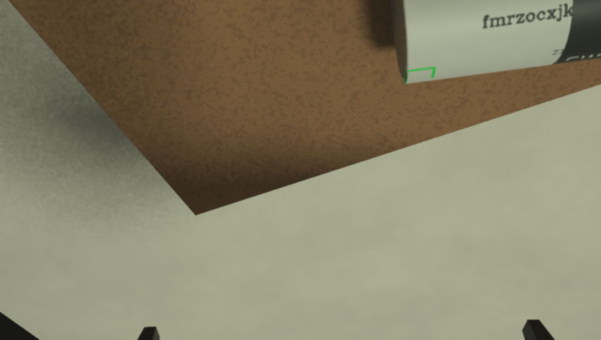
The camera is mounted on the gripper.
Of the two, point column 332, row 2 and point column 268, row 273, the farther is point column 268, row 273.
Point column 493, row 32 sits 11.9 centimetres from the camera.
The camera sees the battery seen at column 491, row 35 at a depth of 12.0 centimetres.
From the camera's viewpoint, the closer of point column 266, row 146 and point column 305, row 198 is point column 266, row 146.
